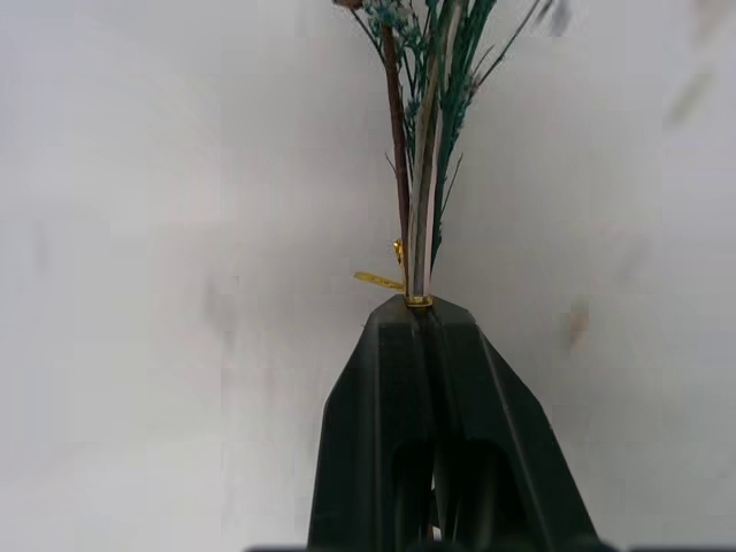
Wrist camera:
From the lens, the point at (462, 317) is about 8.2 cm away.
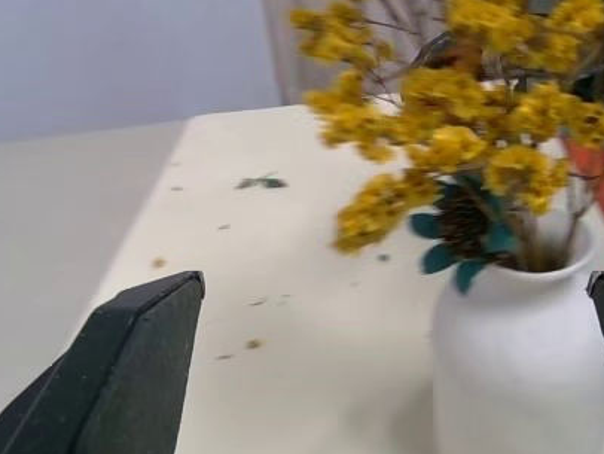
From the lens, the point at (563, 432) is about 22.2 cm away.
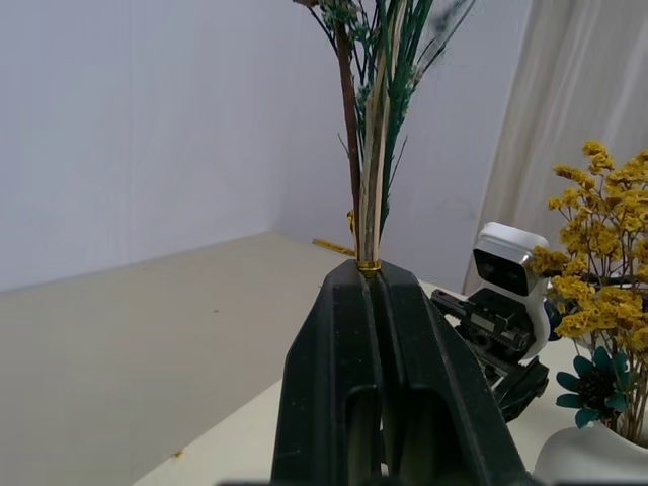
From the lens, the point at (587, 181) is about 22.2 cm away.
